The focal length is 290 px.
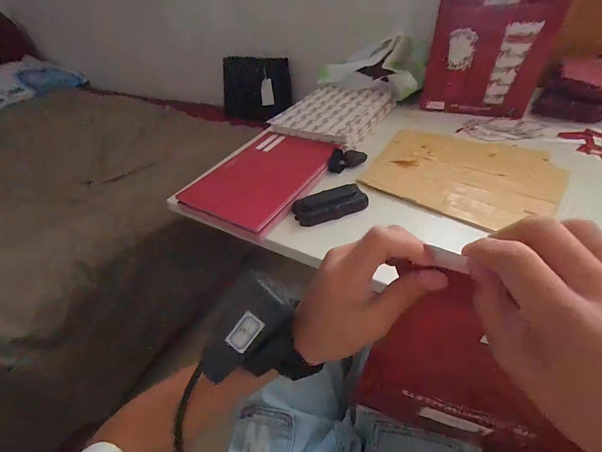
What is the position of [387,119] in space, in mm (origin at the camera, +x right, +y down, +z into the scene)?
(188, -231, 638)

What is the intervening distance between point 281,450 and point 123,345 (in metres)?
0.57

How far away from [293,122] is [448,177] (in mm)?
323

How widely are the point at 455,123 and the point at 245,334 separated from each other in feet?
2.02

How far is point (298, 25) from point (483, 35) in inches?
28.05

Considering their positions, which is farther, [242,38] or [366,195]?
[242,38]

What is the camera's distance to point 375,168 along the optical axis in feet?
1.64

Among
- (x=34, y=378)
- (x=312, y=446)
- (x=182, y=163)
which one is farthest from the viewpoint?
(x=182, y=163)

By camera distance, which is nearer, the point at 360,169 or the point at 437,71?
the point at 360,169

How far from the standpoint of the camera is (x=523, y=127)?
55.6cm

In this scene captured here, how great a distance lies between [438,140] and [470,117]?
0.499ft

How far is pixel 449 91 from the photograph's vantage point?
627mm

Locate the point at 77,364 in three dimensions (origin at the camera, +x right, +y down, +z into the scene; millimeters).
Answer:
(-465, 286, 601)

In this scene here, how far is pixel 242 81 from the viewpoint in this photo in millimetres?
1033

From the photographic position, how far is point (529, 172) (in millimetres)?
450

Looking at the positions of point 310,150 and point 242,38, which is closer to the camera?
point 310,150

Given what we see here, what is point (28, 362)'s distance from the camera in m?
0.53

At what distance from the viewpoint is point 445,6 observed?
0.55 m

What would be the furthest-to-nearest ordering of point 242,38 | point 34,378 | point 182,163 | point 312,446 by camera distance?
1. point 242,38
2. point 182,163
3. point 34,378
4. point 312,446

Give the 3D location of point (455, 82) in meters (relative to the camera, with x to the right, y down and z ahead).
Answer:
(0.322, -0.300, 0.615)

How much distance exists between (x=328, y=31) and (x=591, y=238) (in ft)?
4.09

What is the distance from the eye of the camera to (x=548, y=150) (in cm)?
50.1

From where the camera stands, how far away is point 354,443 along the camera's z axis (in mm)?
322
